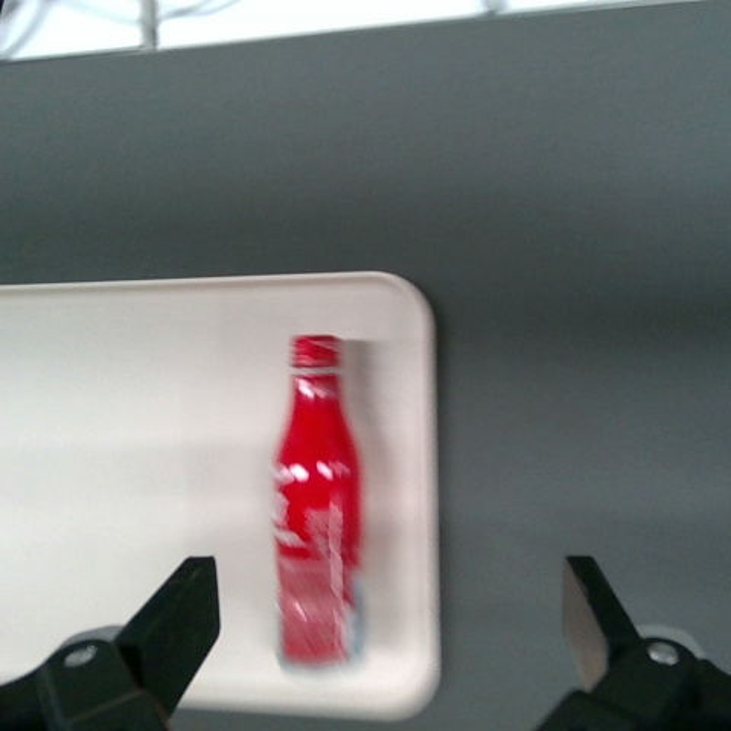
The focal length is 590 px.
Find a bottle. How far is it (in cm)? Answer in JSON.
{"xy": [320, 503], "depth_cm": 32.9}
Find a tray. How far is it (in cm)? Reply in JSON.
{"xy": [96, 456], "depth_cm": 38.4}
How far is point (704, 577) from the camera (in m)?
0.343
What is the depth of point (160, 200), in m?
0.381
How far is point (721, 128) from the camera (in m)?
0.344
